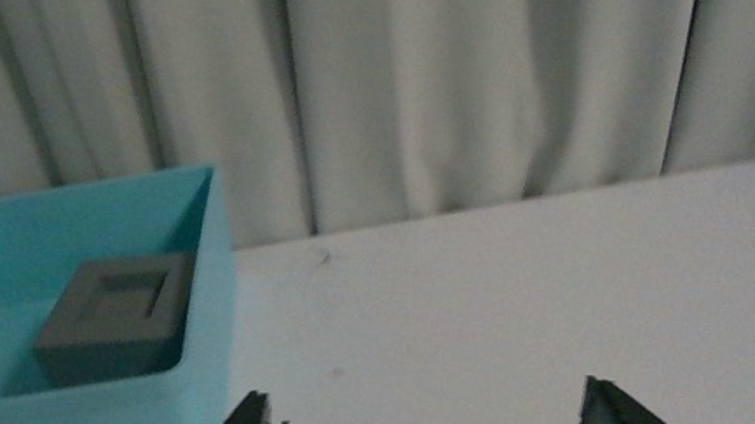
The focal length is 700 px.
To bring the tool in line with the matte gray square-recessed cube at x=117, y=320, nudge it left.
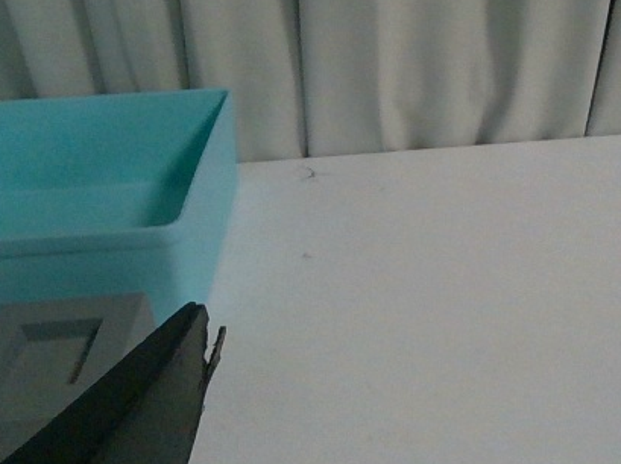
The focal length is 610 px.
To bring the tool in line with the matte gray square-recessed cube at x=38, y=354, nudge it left.
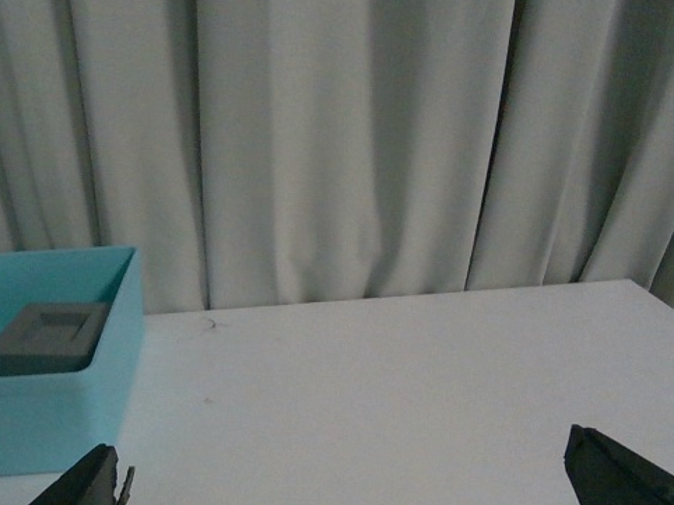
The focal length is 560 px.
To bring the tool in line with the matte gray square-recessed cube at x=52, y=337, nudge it left.
